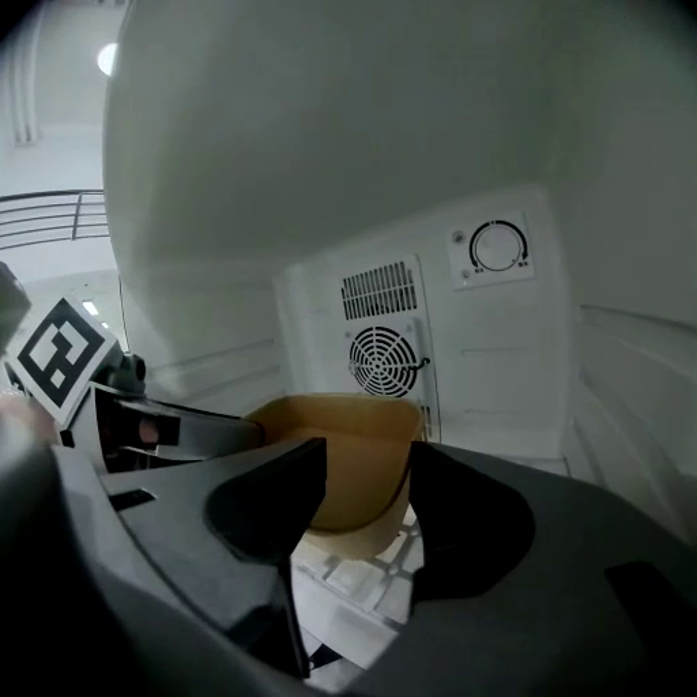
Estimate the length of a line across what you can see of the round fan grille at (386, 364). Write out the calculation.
Physical size ~ 7.9 cm
Edges: (351, 344), (415, 380)
Size in pixels = sqrt((415 - 351)**2 + (380 - 344)**2) = 73 px
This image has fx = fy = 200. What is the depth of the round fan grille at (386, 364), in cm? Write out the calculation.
Depth = focal length * physical size / size in pixels = 200 * 7.9 / 73 = 21.6 cm
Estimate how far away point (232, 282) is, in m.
0.245
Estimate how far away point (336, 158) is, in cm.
9.2
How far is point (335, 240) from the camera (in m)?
0.207
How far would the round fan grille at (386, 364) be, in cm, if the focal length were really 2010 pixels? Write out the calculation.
Depth = focal length * physical size / size in pixels = 2010 * 7.9 / 73 = 217.5 cm
